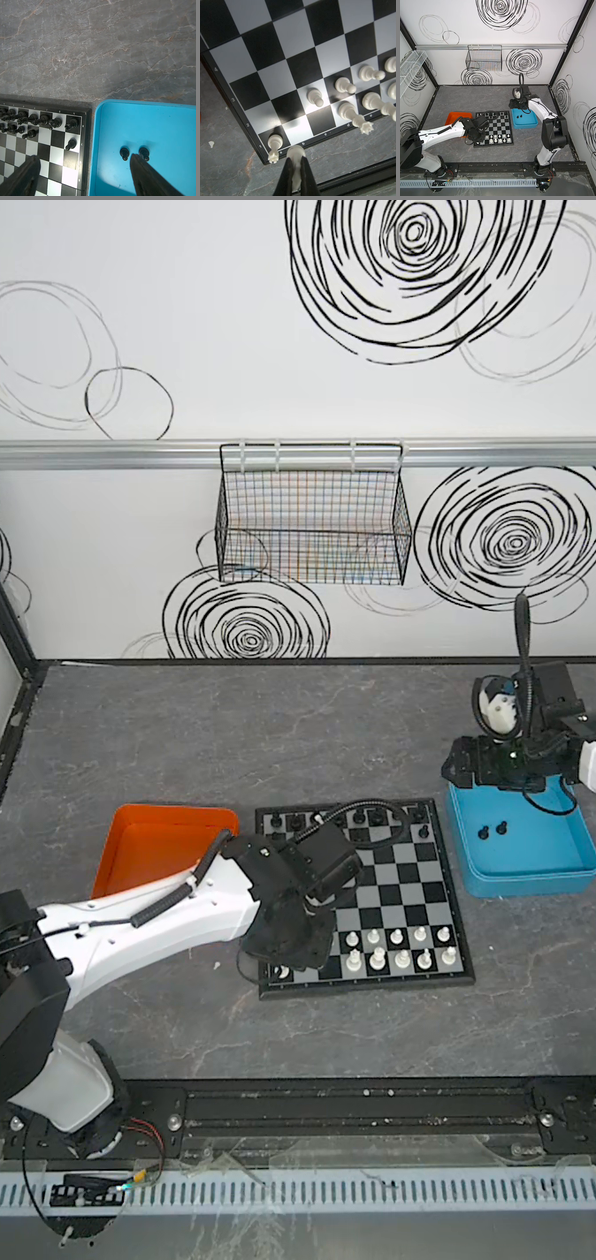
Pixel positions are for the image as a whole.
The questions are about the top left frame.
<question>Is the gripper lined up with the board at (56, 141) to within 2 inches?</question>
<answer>No.</answer>
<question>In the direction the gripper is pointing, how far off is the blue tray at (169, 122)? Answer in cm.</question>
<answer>Around 7.4 centimetres.</answer>
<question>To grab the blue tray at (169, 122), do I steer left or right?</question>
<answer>Right.</answer>
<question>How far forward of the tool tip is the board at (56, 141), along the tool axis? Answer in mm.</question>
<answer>Around 99 millimetres.</answer>
